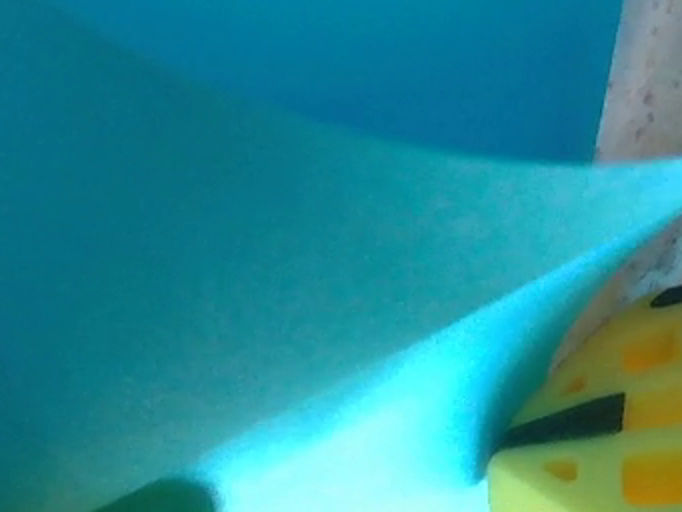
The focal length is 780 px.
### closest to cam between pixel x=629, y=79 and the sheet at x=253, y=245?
The sheet at x=253, y=245 is nearer.

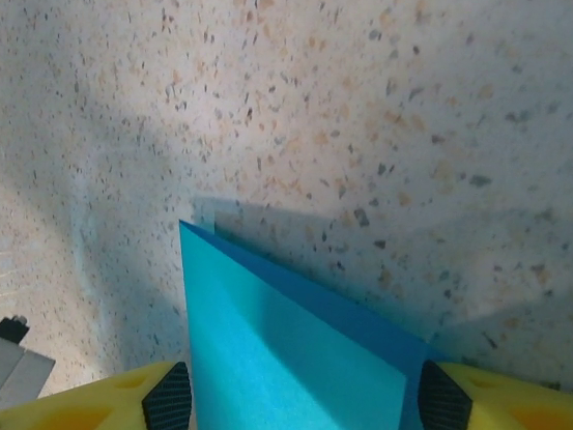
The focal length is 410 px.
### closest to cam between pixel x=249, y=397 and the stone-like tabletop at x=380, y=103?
The stone-like tabletop at x=380, y=103 is nearer.

